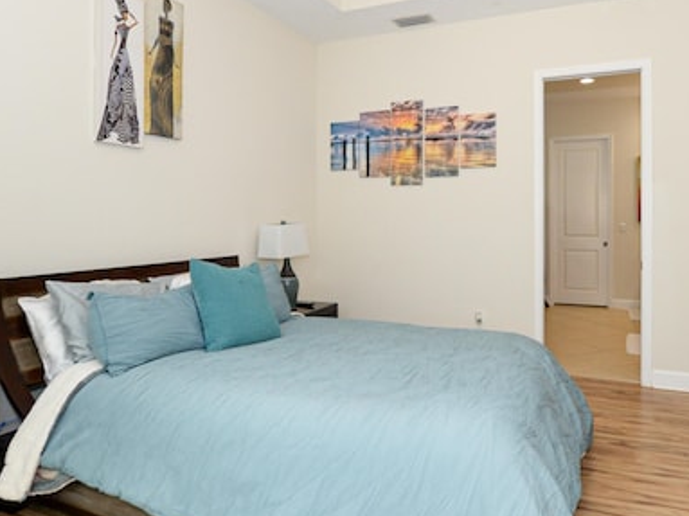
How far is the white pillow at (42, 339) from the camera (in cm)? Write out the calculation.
Edge pixels: (25, 296), (54, 378)
Real size ≈ 38.2 cm
Apparent size = √((54 − 25)² + (378 − 296)²) = 87 px
Focal length ≈ 530 px
Distance = focal length × real size ÷ apparent size = 530 × 38.2 ÷ 87 = 232.7 cm
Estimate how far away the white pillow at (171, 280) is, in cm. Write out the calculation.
Edge pixels: (148, 283), (190, 276)
Real size ≈ 23.1 cm
Apparent size = √((190 − 148)² + (283 − 276)²) = 43 px
Distance = focal length × real size ÷ apparent size = 530 × 23.1 ÷ 43 = 284.7 cm
